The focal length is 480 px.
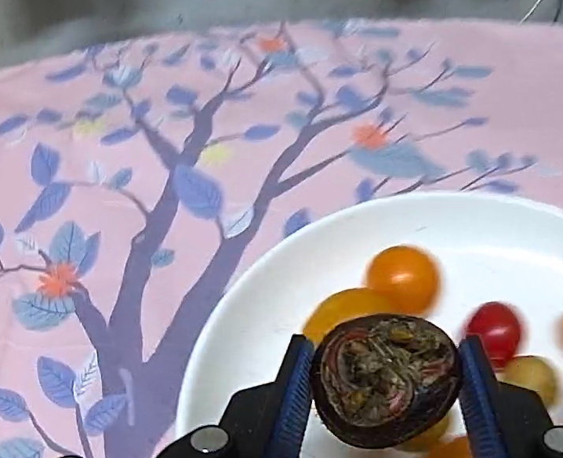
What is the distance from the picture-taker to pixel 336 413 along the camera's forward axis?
107 mm

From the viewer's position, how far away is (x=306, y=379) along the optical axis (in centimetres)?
11.3

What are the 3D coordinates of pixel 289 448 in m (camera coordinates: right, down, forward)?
(0.000, 0.045, 0.093)

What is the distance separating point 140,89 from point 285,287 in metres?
0.28

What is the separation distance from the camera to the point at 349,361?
0.358 ft

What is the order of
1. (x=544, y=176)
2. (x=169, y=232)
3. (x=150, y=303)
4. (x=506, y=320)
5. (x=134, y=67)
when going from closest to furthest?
(x=506, y=320) < (x=150, y=303) < (x=169, y=232) < (x=544, y=176) < (x=134, y=67)

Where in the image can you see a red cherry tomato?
(493, 331)

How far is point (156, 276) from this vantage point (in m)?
0.26

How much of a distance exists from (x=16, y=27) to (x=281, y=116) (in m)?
0.85

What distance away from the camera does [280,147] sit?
334mm

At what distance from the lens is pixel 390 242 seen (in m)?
0.24

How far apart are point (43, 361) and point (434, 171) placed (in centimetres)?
26.6

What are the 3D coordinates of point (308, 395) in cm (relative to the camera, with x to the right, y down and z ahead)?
(0.6, 4.0, 11.3)

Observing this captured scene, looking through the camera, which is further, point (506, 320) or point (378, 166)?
point (378, 166)

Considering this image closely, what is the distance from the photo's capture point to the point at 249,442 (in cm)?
8.4

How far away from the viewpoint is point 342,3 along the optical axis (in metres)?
0.92

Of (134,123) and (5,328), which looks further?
(134,123)

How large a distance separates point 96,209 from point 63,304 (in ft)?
0.25
